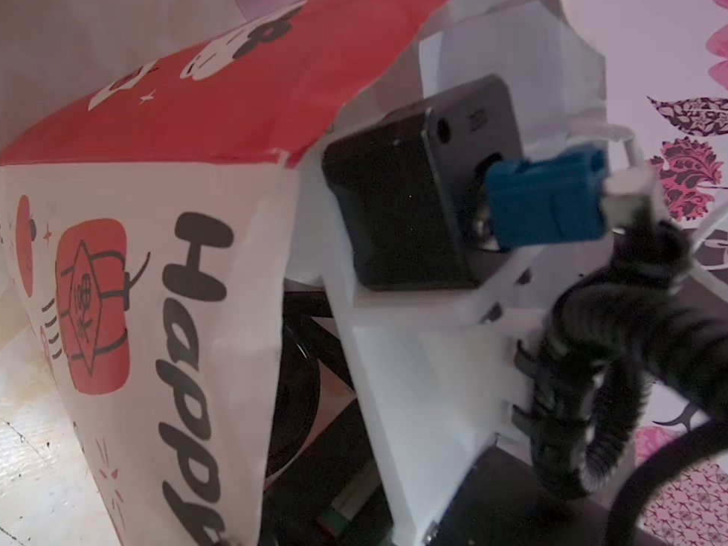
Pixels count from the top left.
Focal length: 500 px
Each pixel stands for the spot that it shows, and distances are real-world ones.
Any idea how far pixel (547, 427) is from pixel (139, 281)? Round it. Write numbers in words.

Nine centimetres

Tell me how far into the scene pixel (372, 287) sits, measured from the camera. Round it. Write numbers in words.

Eleven centimetres

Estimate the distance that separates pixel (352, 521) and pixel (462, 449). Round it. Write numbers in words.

Three centimetres

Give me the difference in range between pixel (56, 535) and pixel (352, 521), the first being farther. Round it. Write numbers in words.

Seventeen centimetres

